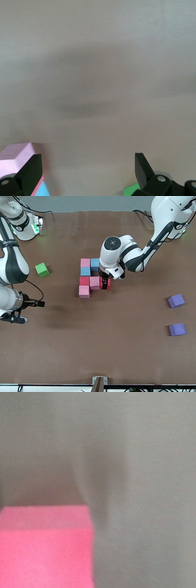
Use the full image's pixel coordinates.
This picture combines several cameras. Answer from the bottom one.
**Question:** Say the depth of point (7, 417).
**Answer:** approximately 20.8 cm

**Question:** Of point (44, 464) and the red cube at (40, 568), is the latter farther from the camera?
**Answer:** no

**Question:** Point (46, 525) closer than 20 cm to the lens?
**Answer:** yes

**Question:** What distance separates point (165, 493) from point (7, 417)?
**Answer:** approximately 12.5 cm

